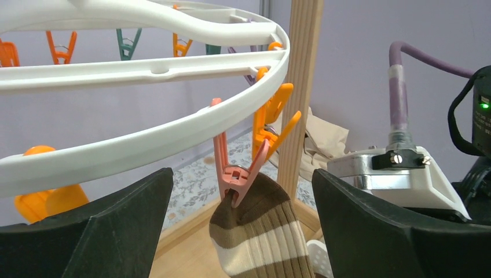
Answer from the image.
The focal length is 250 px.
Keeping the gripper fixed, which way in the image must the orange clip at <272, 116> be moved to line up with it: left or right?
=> left
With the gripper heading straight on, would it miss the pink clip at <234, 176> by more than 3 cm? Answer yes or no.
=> no
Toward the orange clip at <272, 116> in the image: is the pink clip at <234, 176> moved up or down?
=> up
